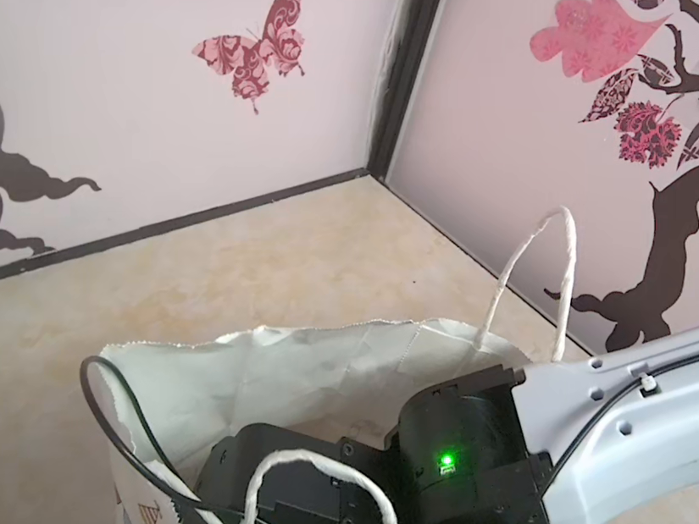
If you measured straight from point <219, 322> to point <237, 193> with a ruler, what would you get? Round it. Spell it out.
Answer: Twenty-seven centimetres.
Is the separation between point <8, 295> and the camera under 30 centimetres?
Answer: No.
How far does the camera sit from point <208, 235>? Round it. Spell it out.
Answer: Seventy-eight centimetres.
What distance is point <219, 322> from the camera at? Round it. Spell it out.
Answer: Sixty-seven centimetres.
